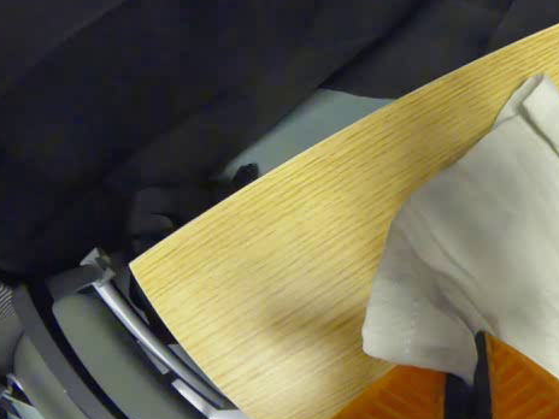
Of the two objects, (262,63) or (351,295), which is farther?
(262,63)

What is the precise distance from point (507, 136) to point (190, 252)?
18.8cm

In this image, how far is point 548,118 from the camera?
0.560 ft

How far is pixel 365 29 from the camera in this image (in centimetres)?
55.6

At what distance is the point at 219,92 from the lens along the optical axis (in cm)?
60.9

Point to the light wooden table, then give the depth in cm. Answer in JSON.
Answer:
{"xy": [265, 281], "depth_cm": 19.8}

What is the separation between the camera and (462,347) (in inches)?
4.44

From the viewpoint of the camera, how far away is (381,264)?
0.581 ft

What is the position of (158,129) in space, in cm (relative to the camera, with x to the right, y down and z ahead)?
(-21.4, -13.7, 61.8)

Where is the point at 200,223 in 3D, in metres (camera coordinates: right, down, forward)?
(-0.044, 0.009, 0.208)

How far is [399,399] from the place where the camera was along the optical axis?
9.7 cm

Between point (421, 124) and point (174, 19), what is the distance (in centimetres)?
39.8

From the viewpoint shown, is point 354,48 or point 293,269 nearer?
point 293,269

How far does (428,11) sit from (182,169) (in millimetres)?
544

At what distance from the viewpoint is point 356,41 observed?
582 mm

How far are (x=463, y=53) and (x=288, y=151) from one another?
44.3 centimetres

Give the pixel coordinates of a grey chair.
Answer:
[96,364]

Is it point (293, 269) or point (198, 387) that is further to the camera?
point (198, 387)

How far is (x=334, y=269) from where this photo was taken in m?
0.19
